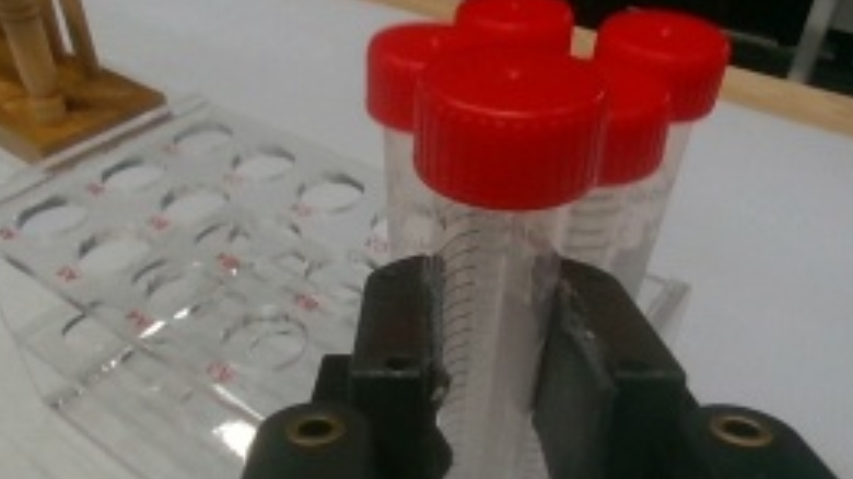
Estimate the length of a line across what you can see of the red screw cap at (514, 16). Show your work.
Real size ≈ 2.0 cm
Opposite edges: (457, 10), (571, 23)
Size in the image = sqrt((571 - 457)^2 + (23 - 10)^2) = 115 px
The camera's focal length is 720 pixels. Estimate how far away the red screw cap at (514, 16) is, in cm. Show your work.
Depth = focal length * real size / size in the image = 720 * 2.0 / 115 = 12.5 cm
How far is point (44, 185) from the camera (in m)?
0.180
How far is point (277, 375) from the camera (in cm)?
13.5
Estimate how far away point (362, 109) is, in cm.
36.7
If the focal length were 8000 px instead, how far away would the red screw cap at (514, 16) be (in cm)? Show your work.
Depth = focal length * real size / size in the image = 8000 * 2.0 / 115 = 139.1 cm
